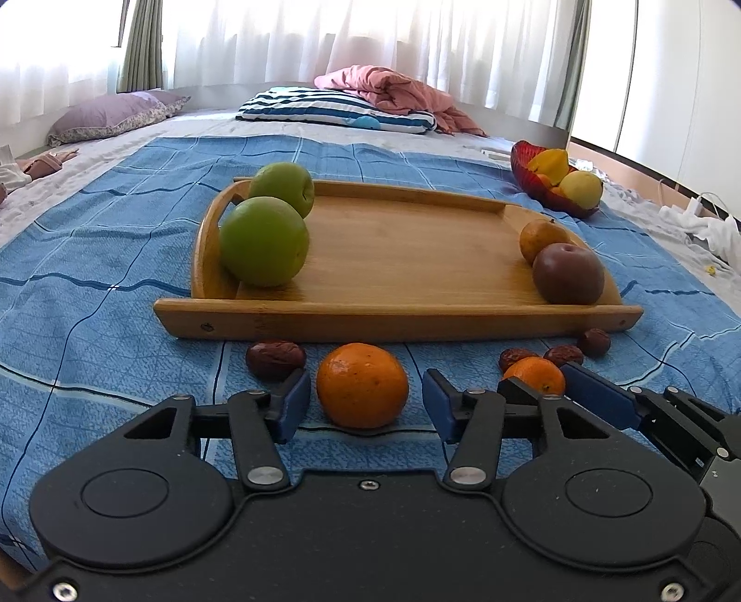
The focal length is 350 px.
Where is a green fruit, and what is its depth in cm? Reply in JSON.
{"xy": [263, 237], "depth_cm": 19.8}
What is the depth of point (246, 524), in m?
0.046
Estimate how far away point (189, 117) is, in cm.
114.3
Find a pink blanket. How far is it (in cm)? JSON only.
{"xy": [389, 90], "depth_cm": 106.6}
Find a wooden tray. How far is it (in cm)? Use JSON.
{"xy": [402, 264], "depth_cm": 27.9}
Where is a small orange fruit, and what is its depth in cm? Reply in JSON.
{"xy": [361, 381], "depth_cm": 13.8}
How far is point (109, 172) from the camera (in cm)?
40.9
